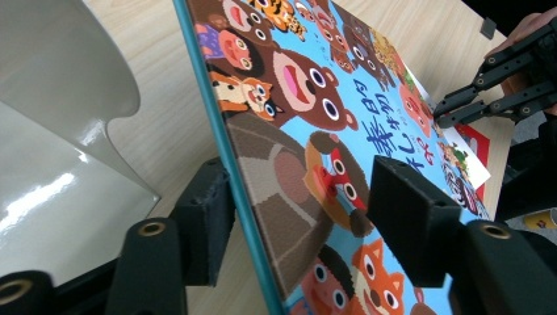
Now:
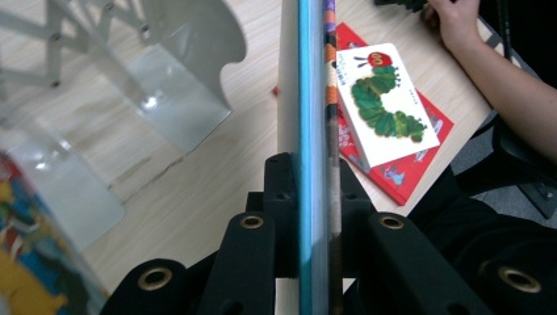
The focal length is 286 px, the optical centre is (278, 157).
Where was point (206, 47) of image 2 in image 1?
[52, 89]
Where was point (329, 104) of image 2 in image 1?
moved
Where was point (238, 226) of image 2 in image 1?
on the gripper
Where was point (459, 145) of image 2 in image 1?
[501, 167]
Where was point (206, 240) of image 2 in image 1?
out of view
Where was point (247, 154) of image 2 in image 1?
hidden
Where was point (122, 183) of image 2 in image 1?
out of view
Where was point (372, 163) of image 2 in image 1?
hidden
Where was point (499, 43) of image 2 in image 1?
[496, 29]
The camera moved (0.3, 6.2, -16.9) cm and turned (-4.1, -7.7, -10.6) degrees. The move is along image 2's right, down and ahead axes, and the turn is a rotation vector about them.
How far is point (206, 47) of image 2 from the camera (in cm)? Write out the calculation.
Match in image 1: (52, 89)
Lens distortion: small
With the camera's turn undone = (52, 89) rotated by (4.1, 7.7, 10.6) degrees = (121, 39)
Shift in x = 121 - 206 = -85 px
Pixels from centre = 121 - 278 = -157 px
Depth = (focal length * move right - pixels from centre * move ahead) / shift = (286 * 0.3 - (-157) * (-16.9)) / (-85) = (85.8 - 2653.3) / (-85) = -2567.5 / (-85) = 30.2 cm
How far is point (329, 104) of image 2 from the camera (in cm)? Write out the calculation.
Match in image 1: it moved, so can't triangulate
Depth ≈ 7.6 cm
